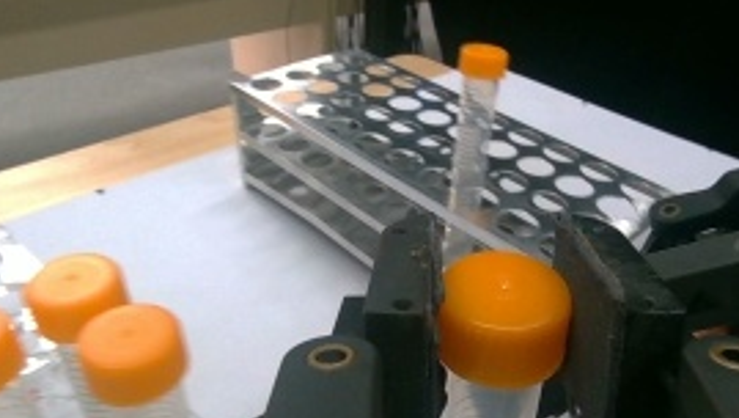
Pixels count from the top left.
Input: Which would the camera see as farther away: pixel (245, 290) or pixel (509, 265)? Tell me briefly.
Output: Seen from the camera, of pixel (245, 290) and pixel (509, 265) the further one is pixel (245, 290).
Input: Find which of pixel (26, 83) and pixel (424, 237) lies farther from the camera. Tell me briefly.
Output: Comparing how far pixel (26, 83) and pixel (424, 237) are from the camera, the farther is pixel (26, 83).
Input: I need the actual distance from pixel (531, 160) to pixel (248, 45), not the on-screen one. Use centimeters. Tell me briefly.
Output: The real-world distance between pixel (531, 160) and pixel (248, 45) is approximately 212.1 cm.
